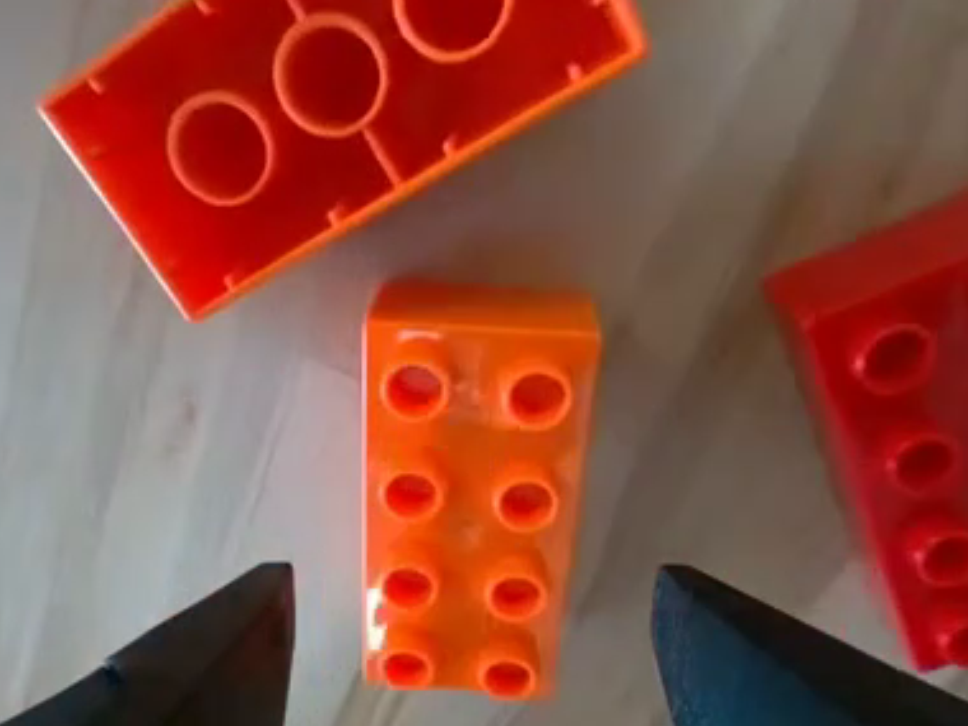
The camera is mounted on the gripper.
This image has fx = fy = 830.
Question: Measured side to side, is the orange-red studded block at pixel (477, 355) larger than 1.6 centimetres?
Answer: Yes.

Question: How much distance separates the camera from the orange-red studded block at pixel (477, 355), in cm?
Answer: Around 11.1 centimetres.

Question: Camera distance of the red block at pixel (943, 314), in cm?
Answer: Around 10.0 centimetres.

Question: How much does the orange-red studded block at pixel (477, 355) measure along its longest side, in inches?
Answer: Around 2.5 inches.

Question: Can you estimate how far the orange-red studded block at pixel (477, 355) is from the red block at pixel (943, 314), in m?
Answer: Around 0.057 metres.

